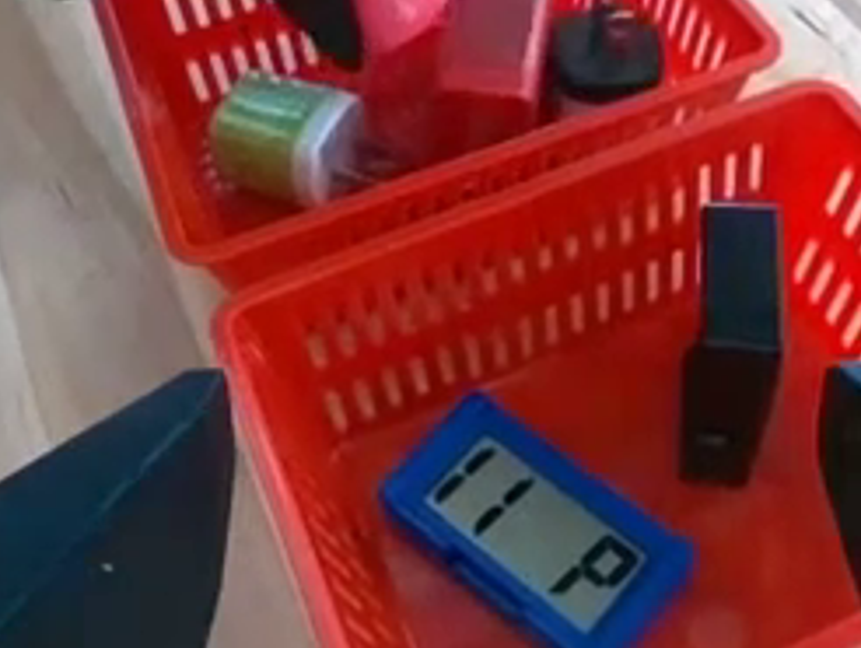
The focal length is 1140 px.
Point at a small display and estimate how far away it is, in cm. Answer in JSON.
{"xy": [547, 544], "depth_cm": 24.3}
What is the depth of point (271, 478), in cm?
20.9
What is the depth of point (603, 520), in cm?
24.5
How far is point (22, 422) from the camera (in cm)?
28.9
